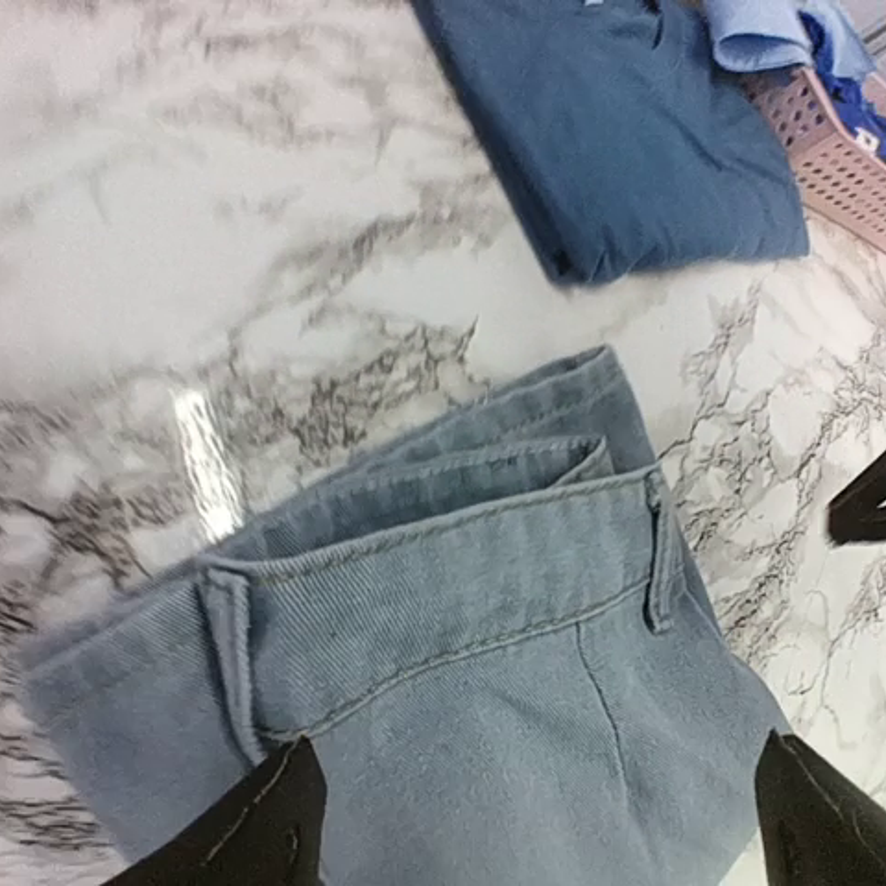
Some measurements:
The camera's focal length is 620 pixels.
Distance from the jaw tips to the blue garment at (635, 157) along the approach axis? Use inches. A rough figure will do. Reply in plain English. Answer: Along the tool axis, the blue garment at (635, 157) sits beyond the tool tip by 11 inches.
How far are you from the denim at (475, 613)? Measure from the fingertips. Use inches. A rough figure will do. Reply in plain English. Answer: The distance from the fingertips to the denim at (475, 613) is 4 inches.
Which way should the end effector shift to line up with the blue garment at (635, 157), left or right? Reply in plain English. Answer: To center on the blue garment at (635, 157), the arm must translate right.
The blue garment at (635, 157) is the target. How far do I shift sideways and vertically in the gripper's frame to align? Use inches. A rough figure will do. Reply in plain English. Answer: In gripper coordinates, pointing the fingers straight at the blue garment at (635, 157) calls for a shift of 2 inches right and 4 inches up.
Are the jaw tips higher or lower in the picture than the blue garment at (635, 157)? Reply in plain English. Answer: In the picture, the jaw tips appear lower than the blue garment at (635, 157).
